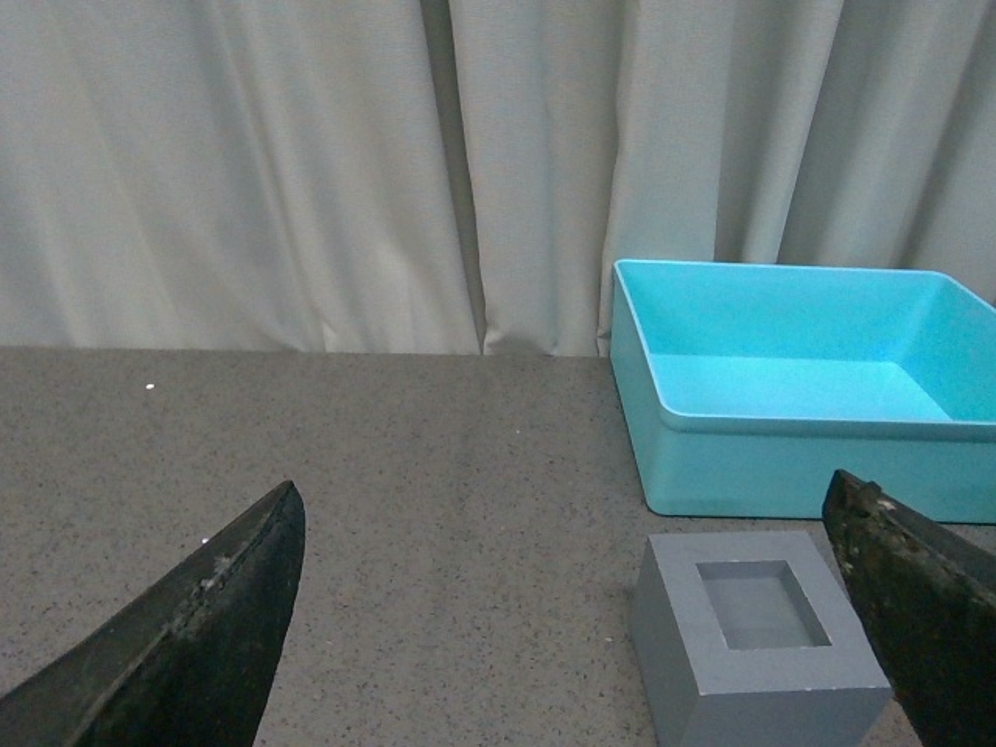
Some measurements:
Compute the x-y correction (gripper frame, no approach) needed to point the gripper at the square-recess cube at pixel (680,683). It's 76 mm right and 201 mm down.
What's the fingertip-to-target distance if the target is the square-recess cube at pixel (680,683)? The gap is 238 mm.
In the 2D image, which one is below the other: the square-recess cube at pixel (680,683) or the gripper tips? In the 2D image, the square-recess cube at pixel (680,683) is below the gripper tips.
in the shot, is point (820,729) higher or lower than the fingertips Point (820,729) is lower in the shot.
